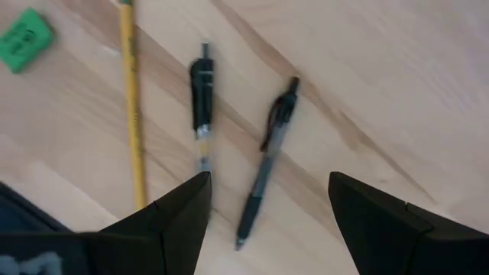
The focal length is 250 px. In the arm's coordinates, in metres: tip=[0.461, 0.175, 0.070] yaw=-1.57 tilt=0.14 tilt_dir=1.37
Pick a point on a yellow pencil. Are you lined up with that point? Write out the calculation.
Yellow pencil: pixel (133, 115)
Going straight down, the gripper lands at: (273, 136)
Error right in the image ≈ -0.100 m
Error up in the image ≈ 0.011 m
Image right, in the arm's axes = (cos(yaw), sin(yaw)) = (cos(-1.57), sin(-1.57)) = (0.001, -1.000)
Image up, in the arm's axes = (-sin(yaw), cos(yaw)) = (1.000, 0.001)
Move = error right * image right + error up * image up = -0.100 * (0.001, -1.000) + 0.011 * (1.000, 0.001) = (0.011, 0.100) m
Goal = tip + move = (0.461, 0.175) + (0.011, 0.100) = (0.472, 0.275) m
Distance to move = sqrt(0.011^2 + 0.100^2) = 0.101 m
Lined up (within 0.02 m)? 0.101 >= 0.02, so no
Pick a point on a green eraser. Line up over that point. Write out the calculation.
Green eraser: pixel (24, 38)
Going straight down, the gripper lands at: (273, 136)
Error right in the image ≈ -0.168 m
Error up in the image ≈ 0.062 m
Image right, in the arm's axes = (cos(yaw), sin(yaw)) = (cos(-1.57), sin(-1.57)) = (0.001, -1.000)
Image up, in the arm's axes = (-sin(yaw), cos(yaw)) = (1.000, 0.001)
Move = error right * image right + error up * image up = -0.168 * (0.001, -1.000) + 0.062 * (1.000, 0.001) = (0.062, 0.168) m
Goal = tip + move = (0.461, 0.175) + (0.062, 0.168) = (0.523, 0.343) m
Distance to move = sqrt(0.062^2 + 0.168^2) = 0.179 m
Lined up before moving (within 0.02 m)? 0.179 >= 0.02, so no
